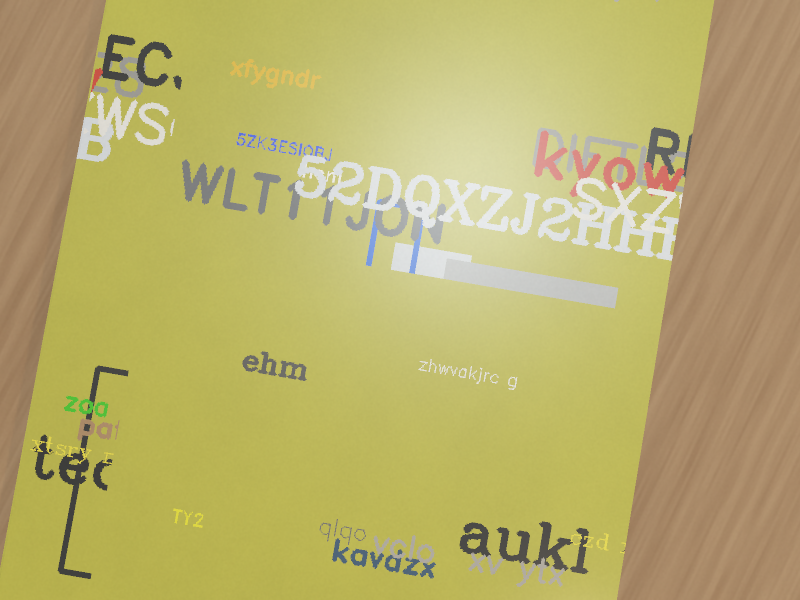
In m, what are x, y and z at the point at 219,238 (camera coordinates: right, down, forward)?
(-0.049, -0.017, 0.191)

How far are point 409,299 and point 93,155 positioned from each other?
0.094m

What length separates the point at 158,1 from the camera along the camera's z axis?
193 millimetres

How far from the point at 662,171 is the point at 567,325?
0.162ft

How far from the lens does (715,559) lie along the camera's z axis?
20.9cm

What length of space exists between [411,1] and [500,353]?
0.099 meters

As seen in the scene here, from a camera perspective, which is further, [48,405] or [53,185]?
[53,185]

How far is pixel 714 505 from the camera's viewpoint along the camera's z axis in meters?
0.210

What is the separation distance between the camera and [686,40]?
0.633 ft

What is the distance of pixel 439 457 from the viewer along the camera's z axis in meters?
0.190

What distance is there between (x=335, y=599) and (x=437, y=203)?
0.110m

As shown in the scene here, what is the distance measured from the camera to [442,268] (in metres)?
0.191

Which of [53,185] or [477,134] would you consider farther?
[53,185]

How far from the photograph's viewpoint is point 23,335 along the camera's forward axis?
21.1cm

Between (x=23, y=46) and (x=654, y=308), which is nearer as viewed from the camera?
(x=654, y=308)

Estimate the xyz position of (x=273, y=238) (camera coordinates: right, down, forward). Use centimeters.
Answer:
(-3.4, -1.7, 19.1)

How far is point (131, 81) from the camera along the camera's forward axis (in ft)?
0.632

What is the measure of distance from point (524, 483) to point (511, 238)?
2.60 inches

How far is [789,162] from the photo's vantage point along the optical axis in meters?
0.213

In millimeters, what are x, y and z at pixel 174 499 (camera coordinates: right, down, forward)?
(-60, 54, 189)

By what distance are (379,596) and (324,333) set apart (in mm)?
72
